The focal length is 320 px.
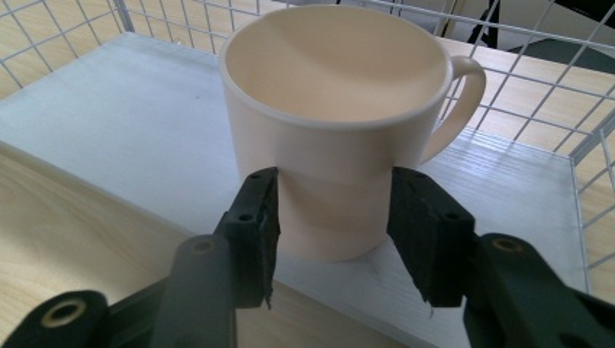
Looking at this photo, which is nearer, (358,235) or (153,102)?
(358,235)

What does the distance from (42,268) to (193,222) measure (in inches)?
3.36

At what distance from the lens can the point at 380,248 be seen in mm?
163

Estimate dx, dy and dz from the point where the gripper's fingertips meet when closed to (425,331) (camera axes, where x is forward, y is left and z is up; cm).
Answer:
(2.6, -4.3, -6.3)

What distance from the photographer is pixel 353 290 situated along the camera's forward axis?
0.149m

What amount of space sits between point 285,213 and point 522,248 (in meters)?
0.080

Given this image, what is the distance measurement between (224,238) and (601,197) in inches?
9.79

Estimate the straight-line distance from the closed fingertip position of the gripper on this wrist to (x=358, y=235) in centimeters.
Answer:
3.8

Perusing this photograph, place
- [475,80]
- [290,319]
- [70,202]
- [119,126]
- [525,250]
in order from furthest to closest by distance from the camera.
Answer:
[119,126]
[70,202]
[290,319]
[475,80]
[525,250]

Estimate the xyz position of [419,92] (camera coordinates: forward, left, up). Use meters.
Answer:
(0.140, -0.050, 0.036)

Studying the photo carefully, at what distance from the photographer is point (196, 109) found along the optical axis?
235 millimetres

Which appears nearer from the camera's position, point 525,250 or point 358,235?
point 525,250

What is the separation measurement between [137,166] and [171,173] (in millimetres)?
24

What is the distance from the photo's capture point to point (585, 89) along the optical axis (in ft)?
0.946

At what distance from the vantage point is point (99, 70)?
0.883 ft

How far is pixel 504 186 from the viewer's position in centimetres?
19.3

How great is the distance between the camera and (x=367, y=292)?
5.86 inches

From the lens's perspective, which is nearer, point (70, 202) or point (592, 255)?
point (592, 255)

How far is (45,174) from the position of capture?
0.213 meters

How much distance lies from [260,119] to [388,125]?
0.035m

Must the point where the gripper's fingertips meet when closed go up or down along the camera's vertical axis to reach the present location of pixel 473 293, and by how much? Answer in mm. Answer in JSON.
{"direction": "down", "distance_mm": 21}

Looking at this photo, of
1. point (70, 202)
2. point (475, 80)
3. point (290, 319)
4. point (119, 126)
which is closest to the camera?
point (475, 80)

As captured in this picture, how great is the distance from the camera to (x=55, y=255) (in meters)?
0.175

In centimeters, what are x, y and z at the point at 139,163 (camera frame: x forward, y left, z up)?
(19.9, 10.6, 0.7)

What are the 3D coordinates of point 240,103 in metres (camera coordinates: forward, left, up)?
(0.090, 0.019, 0.020)

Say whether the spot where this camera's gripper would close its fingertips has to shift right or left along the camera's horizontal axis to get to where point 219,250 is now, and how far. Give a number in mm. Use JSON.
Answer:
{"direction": "left", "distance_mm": 27}

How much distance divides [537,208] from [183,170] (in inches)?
8.39
